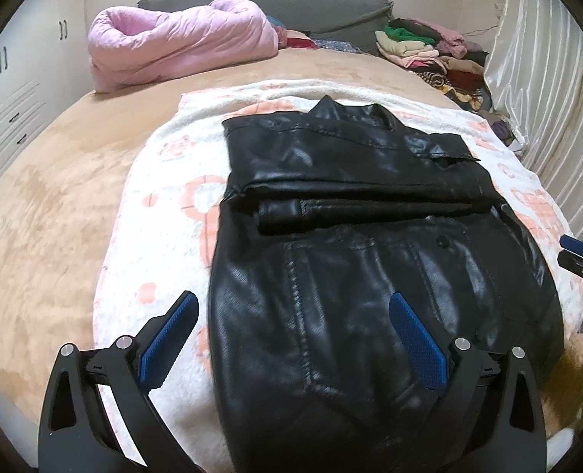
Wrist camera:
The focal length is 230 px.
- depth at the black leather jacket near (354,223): 23 cm
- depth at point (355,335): 16 cm
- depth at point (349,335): 16 cm
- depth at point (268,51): 84 cm
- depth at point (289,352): 15 cm
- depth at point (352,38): 135 cm
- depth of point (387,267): 19 cm
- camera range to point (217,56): 66 cm
